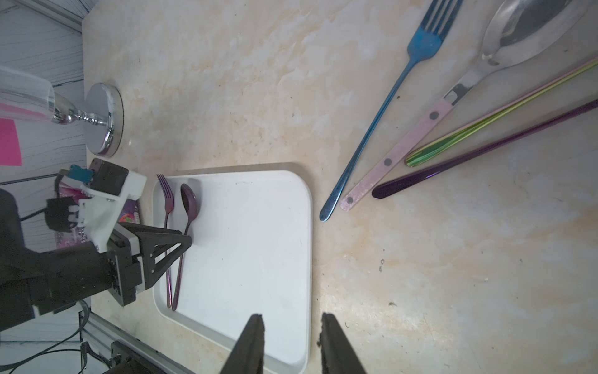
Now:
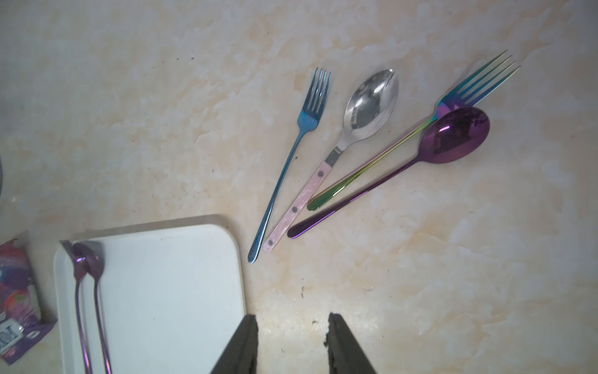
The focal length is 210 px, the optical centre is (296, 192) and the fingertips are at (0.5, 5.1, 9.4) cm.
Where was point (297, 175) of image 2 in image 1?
[396, 119]
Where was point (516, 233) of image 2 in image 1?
out of view
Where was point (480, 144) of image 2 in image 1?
out of view
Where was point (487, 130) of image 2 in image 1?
out of view
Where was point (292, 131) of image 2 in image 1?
[398, 61]
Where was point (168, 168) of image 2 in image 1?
[248, 113]
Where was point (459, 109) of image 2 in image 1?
out of view
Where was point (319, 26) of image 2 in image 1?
out of view
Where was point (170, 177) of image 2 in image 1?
[249, 122]
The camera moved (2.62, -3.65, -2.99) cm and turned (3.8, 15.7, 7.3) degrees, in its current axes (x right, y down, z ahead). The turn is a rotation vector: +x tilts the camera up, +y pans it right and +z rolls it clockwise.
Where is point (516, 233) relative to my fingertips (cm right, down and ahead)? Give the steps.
In image 1: out of view, so can't triangulate
Estimated depth ≈ 19.1 cm
Right of the camera ≈ 20.2 cm
Down from the camera ≈ 3.5 cm
From the fingertips = (right, down, depth) - fingertips = (20.2, 3.5, 19.1) - (0.5, 5.1, 9.4) = (19.7, -1.6, 9.7) cm
Would the fingertips close on that exact spot? no
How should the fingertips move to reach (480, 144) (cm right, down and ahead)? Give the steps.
In image 1: out of view, so can't triangulate
Estimated depth ≈ 18.3 cm
Right of the camera ≈ 16.1 cm
Down from the camera ≈ -3.9 cm
From the fingertips = (right, down, depth) - fingertips = (16.1, -3.9, 18.3) - (0.5, 5.1, 9.4) = (15.6, -9.0, 8.9) cm
Would the fingertips close on that exact spot? no
